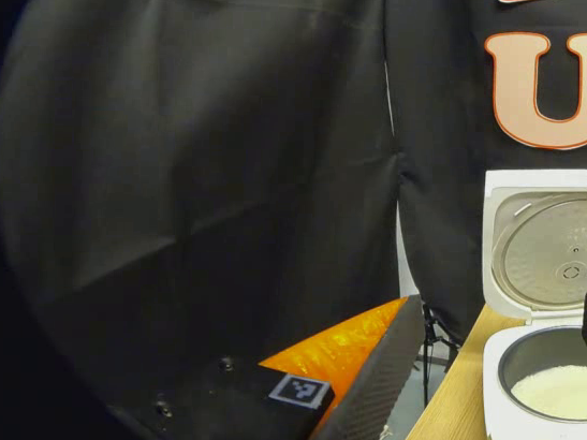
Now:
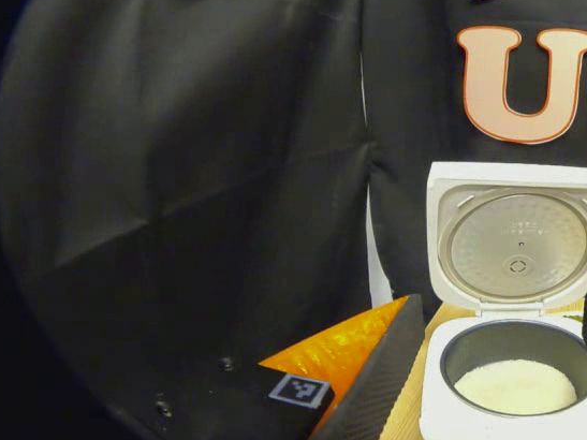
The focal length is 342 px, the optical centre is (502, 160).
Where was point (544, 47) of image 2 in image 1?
[574, 52]
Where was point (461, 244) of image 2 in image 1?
[516, 253]
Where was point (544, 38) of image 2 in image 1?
[574, 42]
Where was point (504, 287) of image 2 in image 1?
[557, 294]
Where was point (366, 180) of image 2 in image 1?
[395, 192]
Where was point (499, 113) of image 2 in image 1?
[531, 119]
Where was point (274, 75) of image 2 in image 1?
[300, 85]
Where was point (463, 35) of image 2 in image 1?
[490, 42]
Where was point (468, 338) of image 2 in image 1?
[523, 346]
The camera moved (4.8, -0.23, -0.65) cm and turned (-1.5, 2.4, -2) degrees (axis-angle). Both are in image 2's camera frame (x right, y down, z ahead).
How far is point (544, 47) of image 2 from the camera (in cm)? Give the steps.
In image 1: (574, 52)
Lens distortion: too large to triangulate
Depth by eye ≈ 75.9 cm
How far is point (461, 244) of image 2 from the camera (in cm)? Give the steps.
In image 1: (516, 253)
Lens distortion: too large to triangulate
Depth by eye ≈ 42.1 cm
